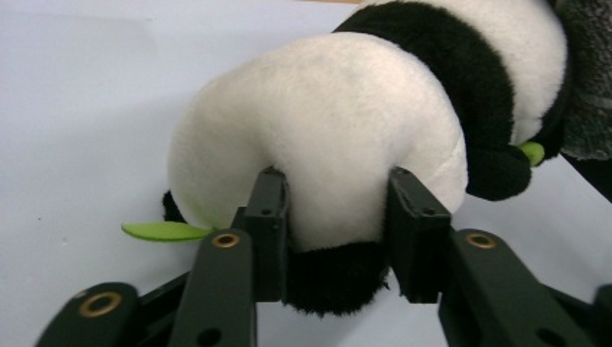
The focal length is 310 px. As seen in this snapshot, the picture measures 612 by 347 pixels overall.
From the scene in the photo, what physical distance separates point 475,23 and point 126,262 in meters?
0.197

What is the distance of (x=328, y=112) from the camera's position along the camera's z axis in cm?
10.4

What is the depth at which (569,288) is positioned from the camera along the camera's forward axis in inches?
11.50

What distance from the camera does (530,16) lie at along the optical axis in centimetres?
14.5

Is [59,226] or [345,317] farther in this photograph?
[345,317]

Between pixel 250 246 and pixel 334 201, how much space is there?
1.25 inches

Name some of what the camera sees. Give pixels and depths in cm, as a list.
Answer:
- panda [325, 122]: 10.3 cm

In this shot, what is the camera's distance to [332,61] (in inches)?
3.96

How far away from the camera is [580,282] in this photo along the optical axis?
1.004 ft

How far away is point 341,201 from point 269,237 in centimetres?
2.6

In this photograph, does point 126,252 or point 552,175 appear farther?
point 552,175

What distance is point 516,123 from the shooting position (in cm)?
14.9

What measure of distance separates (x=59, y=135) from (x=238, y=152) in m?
0.132

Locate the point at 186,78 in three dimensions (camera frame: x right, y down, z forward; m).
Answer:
(-0.088, -0.070, 0.230)

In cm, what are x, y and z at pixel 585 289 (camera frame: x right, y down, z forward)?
(27.0, 11.2, 30.1)

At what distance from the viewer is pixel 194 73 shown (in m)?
0.235

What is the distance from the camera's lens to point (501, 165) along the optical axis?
0.496ft

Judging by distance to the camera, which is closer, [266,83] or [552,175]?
[266,83]
